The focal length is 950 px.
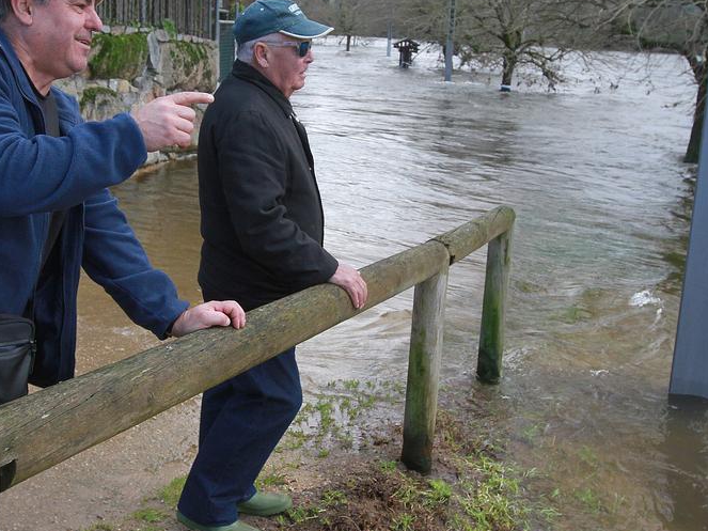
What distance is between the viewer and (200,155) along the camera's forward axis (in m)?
3.09

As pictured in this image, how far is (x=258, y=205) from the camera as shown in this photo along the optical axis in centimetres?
290

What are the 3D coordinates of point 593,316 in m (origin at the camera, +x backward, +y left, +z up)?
(-7.18, -1.78, -0.38)

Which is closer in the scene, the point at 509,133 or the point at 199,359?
the point at 199,359

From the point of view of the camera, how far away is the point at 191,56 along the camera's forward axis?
1197cm

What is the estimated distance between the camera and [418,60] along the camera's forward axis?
174ft

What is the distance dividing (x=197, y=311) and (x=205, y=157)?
0.73m

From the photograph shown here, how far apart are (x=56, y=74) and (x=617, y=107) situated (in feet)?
89.0

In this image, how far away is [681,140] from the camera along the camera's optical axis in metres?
20.0

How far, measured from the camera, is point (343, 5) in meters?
68.2

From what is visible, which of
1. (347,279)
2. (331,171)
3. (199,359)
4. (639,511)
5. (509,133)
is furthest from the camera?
(509,133)

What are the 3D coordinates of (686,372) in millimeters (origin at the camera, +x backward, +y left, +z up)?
(-5392, -1846, -594)

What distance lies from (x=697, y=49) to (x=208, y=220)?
1198 cm

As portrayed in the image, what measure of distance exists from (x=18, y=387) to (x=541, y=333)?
16.3 ft

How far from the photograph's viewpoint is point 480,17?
26.6 meters

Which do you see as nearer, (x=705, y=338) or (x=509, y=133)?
(x=705, y=338)

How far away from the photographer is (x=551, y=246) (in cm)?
955

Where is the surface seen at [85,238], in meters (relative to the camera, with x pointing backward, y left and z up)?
(-2.44, 0.70, 0.07)

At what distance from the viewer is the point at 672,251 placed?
9.75 metres

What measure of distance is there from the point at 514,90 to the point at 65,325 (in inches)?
1246

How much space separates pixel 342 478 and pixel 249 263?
3.66 ft

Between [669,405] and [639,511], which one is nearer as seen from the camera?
[639,511]

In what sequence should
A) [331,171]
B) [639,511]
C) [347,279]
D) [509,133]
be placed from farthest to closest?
[509,133] → [331,171] → [639,511] → [347,279]
